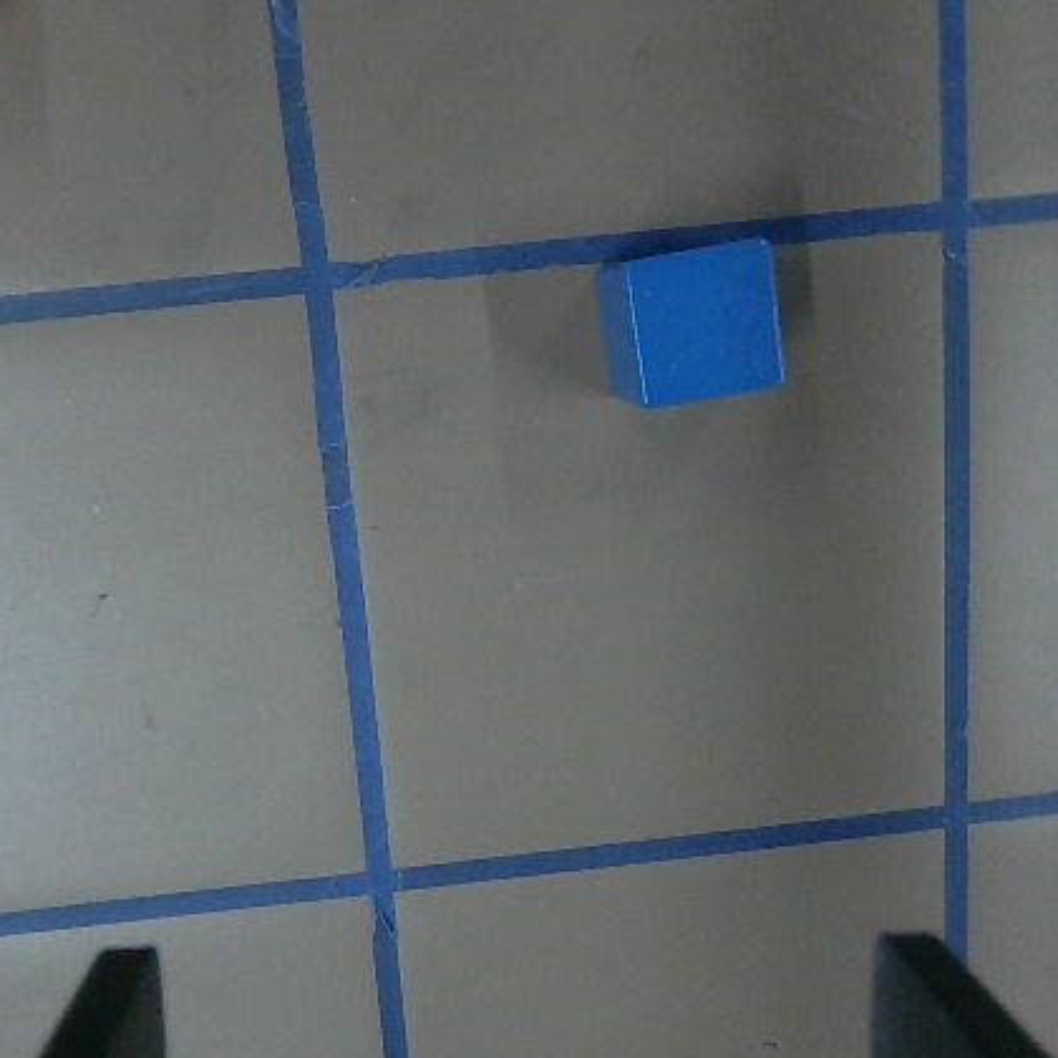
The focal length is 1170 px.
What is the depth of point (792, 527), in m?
0.45
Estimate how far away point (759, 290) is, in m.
0.39
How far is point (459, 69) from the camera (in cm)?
41.2
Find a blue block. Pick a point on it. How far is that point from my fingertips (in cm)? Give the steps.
Where the fingertips would meet: at (510, 969), depth ≈ 16.0 cm
Blue block: at (688, 318), depth ≈ 38.6 cm
Forward = object depth - fingertip depth = 38.6 - 16.0 = 22.6 cm
Right of the fingertips ≈ 7.6 cm
Down from the fingertips ≈ -13.4 cm
Straight-line distance = sqrt(forward^2 + right^2 + down^2) = sqrt(22.6^2 + 7.6^2 + (-13.4)^2) = 27.4 cm
